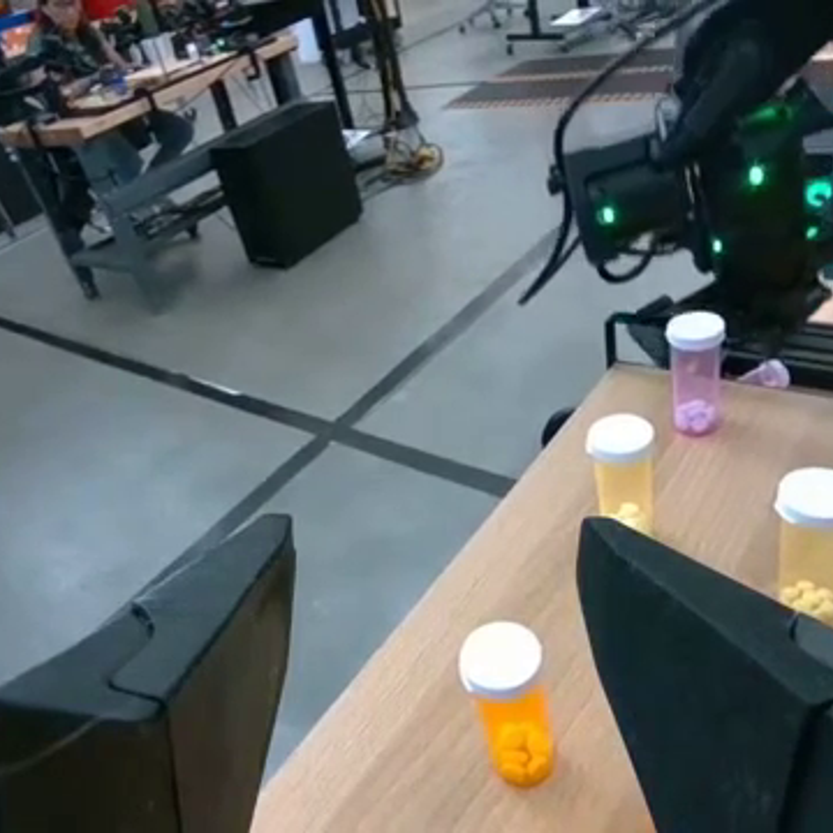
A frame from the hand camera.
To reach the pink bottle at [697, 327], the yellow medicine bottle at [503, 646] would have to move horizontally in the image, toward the right.
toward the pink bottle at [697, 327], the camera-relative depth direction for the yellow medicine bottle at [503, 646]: farther
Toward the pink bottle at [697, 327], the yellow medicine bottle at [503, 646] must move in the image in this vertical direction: up.
